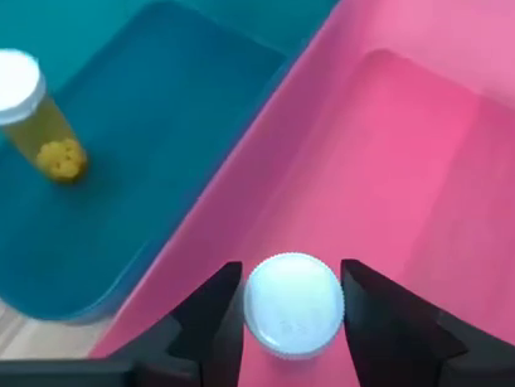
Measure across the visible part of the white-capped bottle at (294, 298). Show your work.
Physical size: about 2.6 cm
Endpoints: (294, 252), (294, 358)
Size in the image = 358 - 252 = 106 px
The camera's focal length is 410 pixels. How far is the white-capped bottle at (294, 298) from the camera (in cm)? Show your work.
Distance from the camera = focal length * physical size / size in the image = 410 * 2.6 / 106 = 10.1 cm
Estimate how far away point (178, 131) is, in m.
0.21
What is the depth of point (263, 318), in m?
0.10
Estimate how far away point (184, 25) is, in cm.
24.0
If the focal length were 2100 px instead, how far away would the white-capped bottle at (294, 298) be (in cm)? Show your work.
Distance from the camera = focal length * physical size / size in the image = 2100 * 2.6 / 106 = 51.5 cm
